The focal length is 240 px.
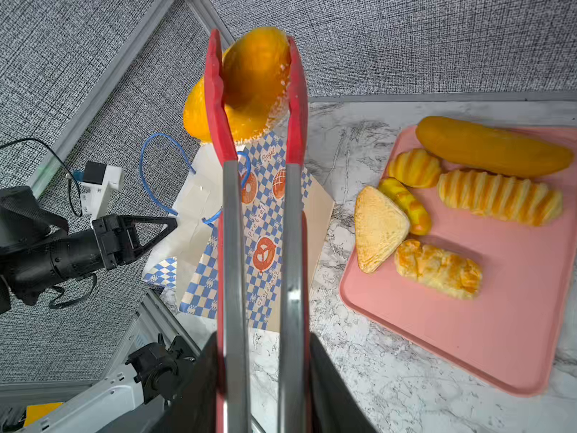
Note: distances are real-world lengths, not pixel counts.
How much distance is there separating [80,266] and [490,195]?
59.8cm

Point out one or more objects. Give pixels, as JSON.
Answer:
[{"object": "bun", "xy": [250, 82]}]

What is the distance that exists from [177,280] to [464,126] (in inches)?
20.28

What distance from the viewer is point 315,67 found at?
68.6 cm

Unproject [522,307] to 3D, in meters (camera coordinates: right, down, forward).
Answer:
(0.314, 0.115, 0.369)

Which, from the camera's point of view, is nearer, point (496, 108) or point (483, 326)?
point (483, 326)

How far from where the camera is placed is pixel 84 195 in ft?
1.04

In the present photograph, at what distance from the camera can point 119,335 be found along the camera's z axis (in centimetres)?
71.5

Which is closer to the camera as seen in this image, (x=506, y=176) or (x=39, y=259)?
(x=39, y=259)

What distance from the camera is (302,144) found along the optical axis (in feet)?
0.35

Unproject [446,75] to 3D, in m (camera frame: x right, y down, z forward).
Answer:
(0.335, -0.284, 0.548)

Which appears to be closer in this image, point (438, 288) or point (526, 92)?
point (438, 288)

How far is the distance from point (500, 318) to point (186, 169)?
0.78m

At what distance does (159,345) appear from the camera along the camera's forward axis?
488mm

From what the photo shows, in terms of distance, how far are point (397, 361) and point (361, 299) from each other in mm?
97

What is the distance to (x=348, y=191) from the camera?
22.24 inches

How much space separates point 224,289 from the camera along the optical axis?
87 mm

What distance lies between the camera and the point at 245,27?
2.203 ft
